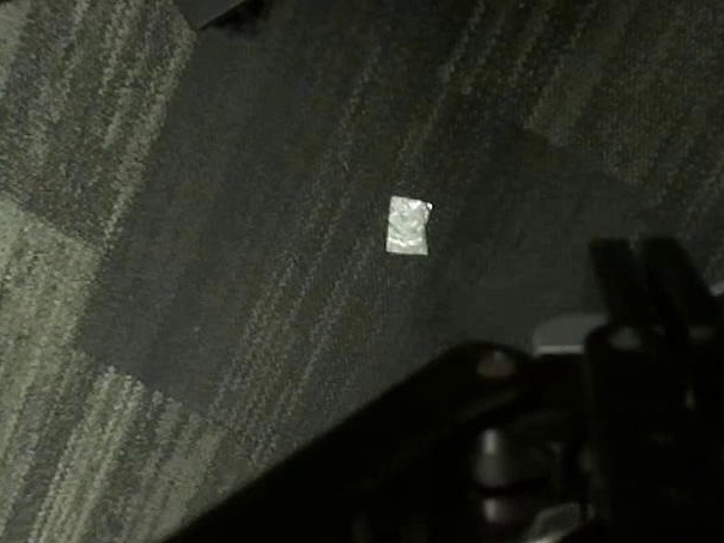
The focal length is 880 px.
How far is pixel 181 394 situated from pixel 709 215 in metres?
0.608

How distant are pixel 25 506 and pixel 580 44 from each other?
2.747 feet

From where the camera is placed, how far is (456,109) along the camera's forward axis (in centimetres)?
86.1

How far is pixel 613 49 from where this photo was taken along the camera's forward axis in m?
0.800

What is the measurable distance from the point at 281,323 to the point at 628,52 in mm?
461

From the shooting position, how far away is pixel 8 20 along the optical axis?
3.222 feet

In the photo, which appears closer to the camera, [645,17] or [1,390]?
[645,17]

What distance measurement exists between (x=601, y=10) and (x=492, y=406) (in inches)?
29.99

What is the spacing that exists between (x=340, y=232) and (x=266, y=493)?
2.751 feet

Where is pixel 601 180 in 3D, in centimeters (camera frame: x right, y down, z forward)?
(23.4, -9.0, 83.7)

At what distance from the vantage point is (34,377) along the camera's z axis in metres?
1.086

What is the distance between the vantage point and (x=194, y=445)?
3.413ft

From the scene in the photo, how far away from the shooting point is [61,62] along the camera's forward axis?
0.977 m

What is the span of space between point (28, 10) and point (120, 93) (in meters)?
0.122

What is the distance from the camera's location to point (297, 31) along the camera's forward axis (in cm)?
89.3

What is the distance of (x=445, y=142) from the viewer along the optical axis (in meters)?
0.873

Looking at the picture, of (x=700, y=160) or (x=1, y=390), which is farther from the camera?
(x=1, y=390)

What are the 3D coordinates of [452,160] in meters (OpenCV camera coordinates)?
(0.092, -0.111, 0.876)

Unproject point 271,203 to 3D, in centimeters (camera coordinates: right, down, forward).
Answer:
(-9.1, -7.0, 94.6)

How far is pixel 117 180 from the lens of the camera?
99.3 centimetres
